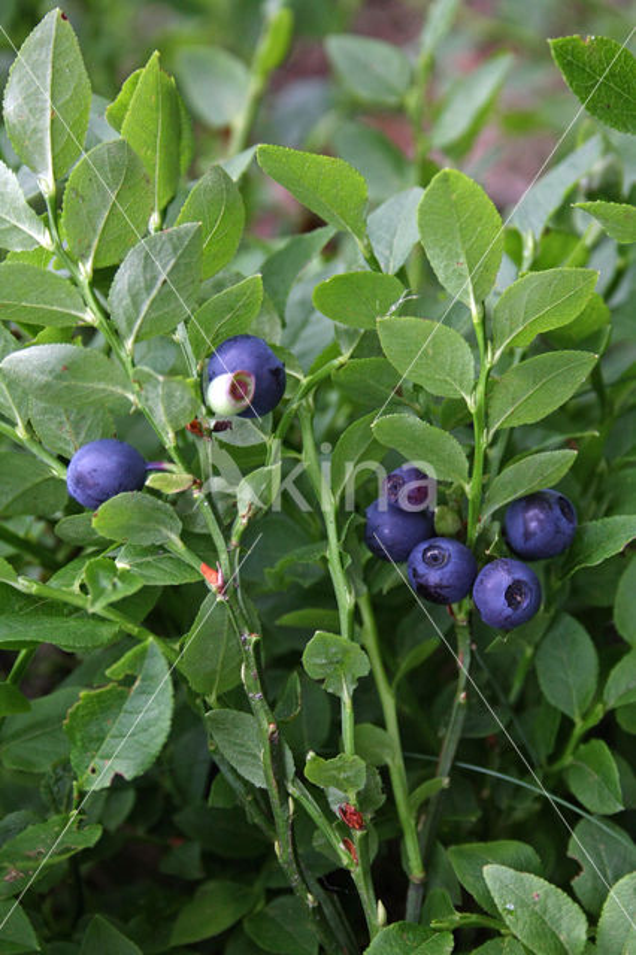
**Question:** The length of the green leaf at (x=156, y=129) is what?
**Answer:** 1.6 cm

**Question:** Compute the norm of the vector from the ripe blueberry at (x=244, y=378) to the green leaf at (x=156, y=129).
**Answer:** 3.0 cm

